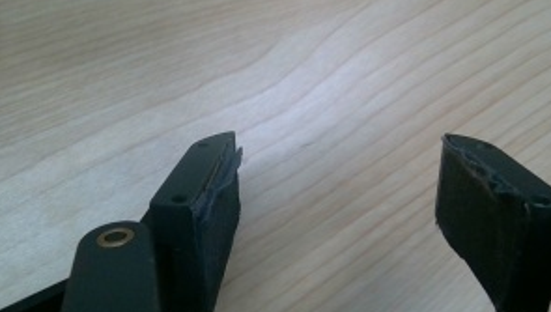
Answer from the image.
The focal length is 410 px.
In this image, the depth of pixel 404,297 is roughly 118 mm.
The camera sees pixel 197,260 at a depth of 73 mm.
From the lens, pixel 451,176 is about 92 mm away.
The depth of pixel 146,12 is 130 mm.
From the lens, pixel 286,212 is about 119 mm away.
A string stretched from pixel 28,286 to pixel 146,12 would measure 84 mm.
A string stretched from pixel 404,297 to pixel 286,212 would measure 43 mm.
